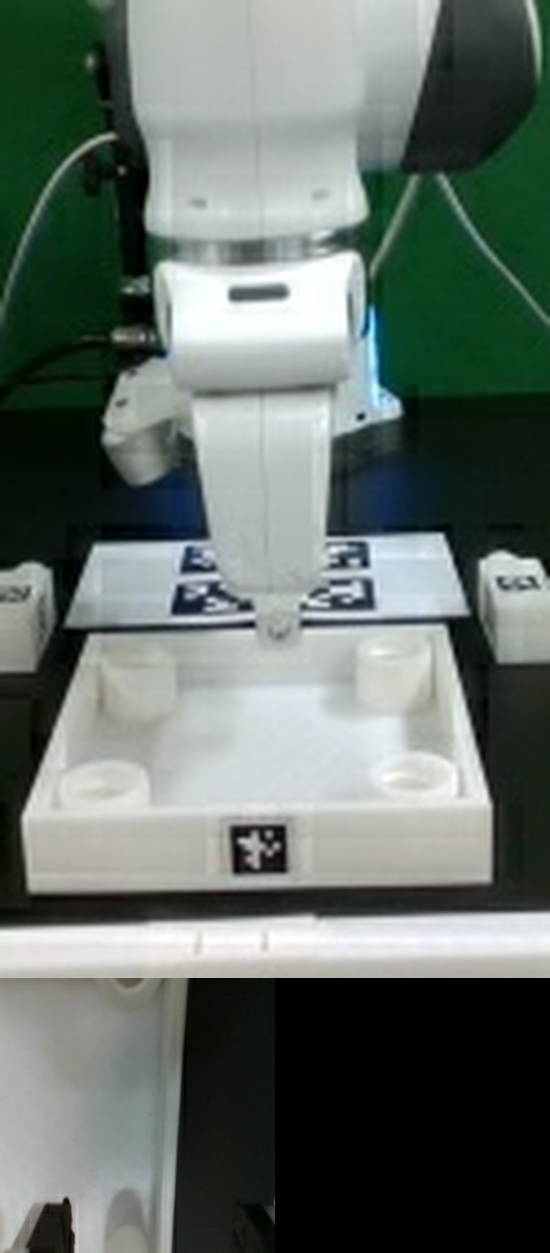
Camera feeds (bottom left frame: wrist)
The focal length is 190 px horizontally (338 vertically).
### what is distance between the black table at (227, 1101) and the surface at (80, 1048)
9.6 cm.

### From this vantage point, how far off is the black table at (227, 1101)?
12.9 cm.

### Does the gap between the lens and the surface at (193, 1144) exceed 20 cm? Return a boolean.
False

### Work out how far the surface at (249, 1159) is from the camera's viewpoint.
13.7 cm.

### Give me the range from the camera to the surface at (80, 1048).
11.6 cm.

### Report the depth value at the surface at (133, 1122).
12.6 cm.

